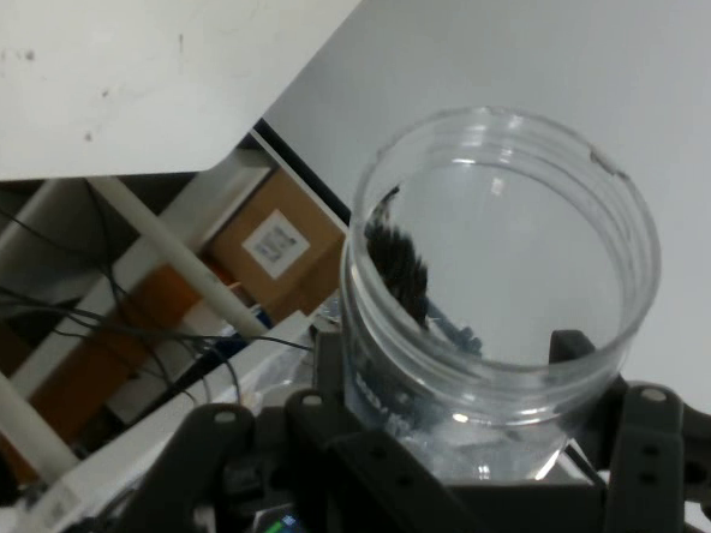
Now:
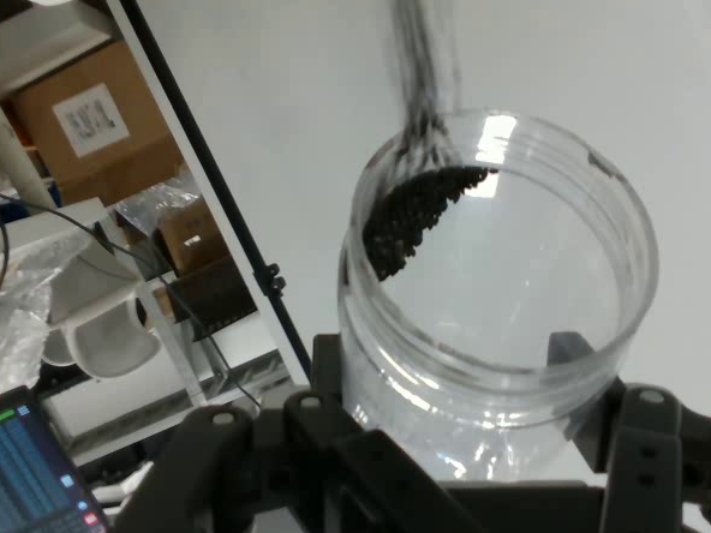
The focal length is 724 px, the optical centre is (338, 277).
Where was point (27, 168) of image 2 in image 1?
[235, 304]
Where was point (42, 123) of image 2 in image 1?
[238, 259]
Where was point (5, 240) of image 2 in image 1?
[232, 373]
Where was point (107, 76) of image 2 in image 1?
[277, 202]
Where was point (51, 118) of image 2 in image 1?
[243, 253]
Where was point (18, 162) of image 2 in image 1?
[227, 301]
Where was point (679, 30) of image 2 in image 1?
out of view
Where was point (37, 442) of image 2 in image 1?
out of view
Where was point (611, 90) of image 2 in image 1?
out of view
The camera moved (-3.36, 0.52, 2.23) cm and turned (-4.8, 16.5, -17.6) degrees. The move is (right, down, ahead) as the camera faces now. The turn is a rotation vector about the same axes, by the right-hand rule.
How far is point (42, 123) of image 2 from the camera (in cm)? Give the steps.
Same point in image 1: (238, 259)
Lens distortion: small
Corrected for the turn = (238, 259) rotated by (4.8, -16.5, 17.6) degrees = (33, 128)
Parallax in x = 33 - 42 = -9 px, too small to triangulate
Depth ≈ 132.4 cm
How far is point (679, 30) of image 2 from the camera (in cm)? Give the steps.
Same point in image 1: out of view, so can't triangulate
Depth ≈ 94.5 cm
